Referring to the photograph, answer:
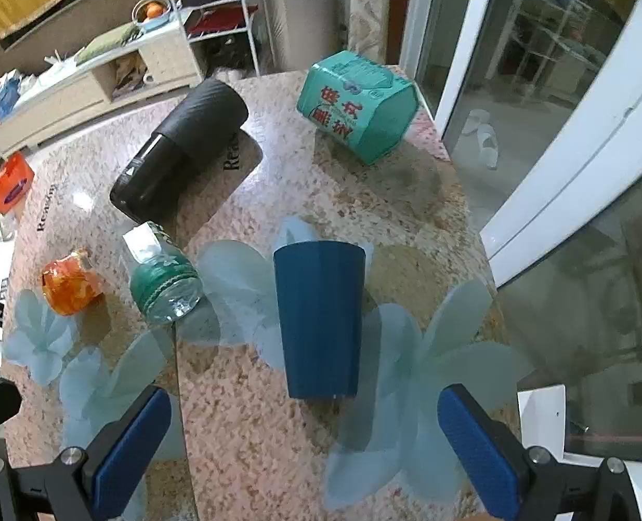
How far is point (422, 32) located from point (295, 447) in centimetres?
162.0

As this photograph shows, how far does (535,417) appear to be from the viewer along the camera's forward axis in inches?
15.87

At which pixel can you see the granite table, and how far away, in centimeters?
(252, 452), 22.9 centimeters

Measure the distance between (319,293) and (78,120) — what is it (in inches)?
85.07

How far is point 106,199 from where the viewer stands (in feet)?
1.09

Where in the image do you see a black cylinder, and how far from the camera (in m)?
(179, 156), 0.273 m

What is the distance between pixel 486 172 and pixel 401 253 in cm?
126.1

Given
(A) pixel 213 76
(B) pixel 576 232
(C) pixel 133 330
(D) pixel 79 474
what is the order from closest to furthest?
(D) pixel 79 474
(C) pixel 133 330
(B) pixel 576 232
(A) pixel 213 76

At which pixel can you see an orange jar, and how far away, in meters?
[70, 280], 0.235 meters

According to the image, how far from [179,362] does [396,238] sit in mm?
235

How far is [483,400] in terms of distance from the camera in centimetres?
24.3

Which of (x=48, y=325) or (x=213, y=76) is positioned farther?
(x=213, y=76)

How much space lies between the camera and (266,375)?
0.840ft

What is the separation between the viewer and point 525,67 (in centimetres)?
137.6

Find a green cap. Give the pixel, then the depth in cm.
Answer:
(161,275), 22.4 cm

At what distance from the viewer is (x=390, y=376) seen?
10.02 inches

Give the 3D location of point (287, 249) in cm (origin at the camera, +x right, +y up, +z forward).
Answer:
(-2.4, 0.8, 22.4)

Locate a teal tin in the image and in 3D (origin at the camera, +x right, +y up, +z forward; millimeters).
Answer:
(356, 104), at (32, 137, 255)

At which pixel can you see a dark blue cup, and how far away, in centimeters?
(319,317), 21.2 centimeters

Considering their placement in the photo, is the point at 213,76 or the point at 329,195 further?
the point at 213,76

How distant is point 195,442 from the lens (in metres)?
0.23

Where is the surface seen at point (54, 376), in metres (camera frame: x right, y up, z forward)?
(-0.300, -0.121, 0.247)

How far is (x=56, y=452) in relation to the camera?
0.700ft
